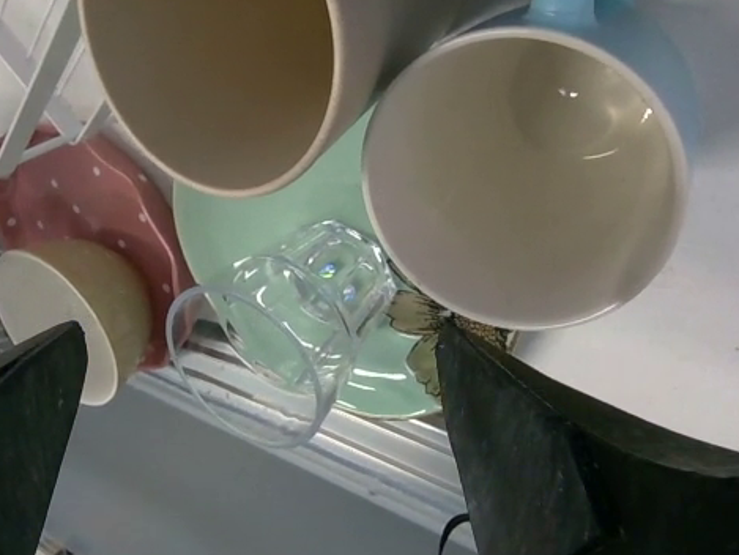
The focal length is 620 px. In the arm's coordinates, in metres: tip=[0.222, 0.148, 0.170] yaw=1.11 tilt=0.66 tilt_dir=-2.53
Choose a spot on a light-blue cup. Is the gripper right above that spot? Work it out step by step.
Light-blue cup: at (525, 156)
Going straight down, the gripper lands at: (368, 237)
Gap right in the image ≈ 0.022 m
Gap up in the image ≈ 0.001 m
Image right, in the arm's axes = (cos(yaw), sin(yaw)) = (cos(1.11), sin(1.11)) = (0.445, 0.896)
Image up, in the arm's axes = (-sin(yaw), cos(yaw)) = (-0.896, 0.445)
Move = gap right × image right + gap up × image up = 0.022 × (0.445, 0.896) + 0.001 × (-0.896, 0.445) = (0.009, 0.020) m
Goal = tip + move = (0.222, 0.148) + (0.009, 0.020) = (0.231, 0.168) m
Length of the move = √(0.009² + 0.020²) = 0.022 m
Lined up (within 0.02 m)? 0.022 ≥ 0.02, so no
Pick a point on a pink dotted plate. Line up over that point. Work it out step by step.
Pink dotted plate: at (84, 191)
Going straight down, the gripper lands at: (368, 237)
Gap right in the image ≈ -0.257 m
Gap up in the image ≈ -0.094 m, after correcting for the viewing angle (in raw pixels, the point is above the landing spot)
Image right, in the arm's axes = (cos(yaw), sin(yaw)) = (cos(1.11), sin(1.11)) = (0.445, 0.896)
Image up, in the arm's axes = (-sin(yaw), cos(yaw)) = (-0.896, 0.445)
Move = gap right × image right + gap up × image up = -0.257 × (0.445, 0.896) + (-0.094) × (-0.896, 0.445) = (-0.030, -0.272) m
Goal = tip + move = (0.222, 0.148) + (-0.030, -0.272) = (0.192, -0.124) m
Length of the move = √((-0.030)² + (-0.272)²) = 0.274 m
Lined up before the move (within 0.02 m)? 0.274 ≥ 0.02, so no
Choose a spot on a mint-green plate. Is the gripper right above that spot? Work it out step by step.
Mint-green plate: at (224, 230)
Going straight down, the gripper lands at: (368, 237)
Gap right in the image ≈ -0.133 m
Gap up in the image ≈ -0.085 m
Image right, in the arm's axes = (cos(yaw), sin(yaw)) = (cos(1.11), sin(1.11)) = (0.445, 0.896)
Image up, in the arm's axes = (-sin(yaw), cos(yaw)) = (-0.896, 0.445)
Move = gap right × image right + gap up × image up = -0.133 × (0.445, 0.896) + (-0.085) × (-0.896, 0.445) = (0.017, -0.157) m
Goal = tip + move = (0.222, 0.148) + (0.017, -0.157) = (0.239, -0.009) m
Length of the move = √(0.017² + (-0.157)²) = 0.158 m
Lined up (within 0.02 m)? 0.158 ≥ 0.02, so no
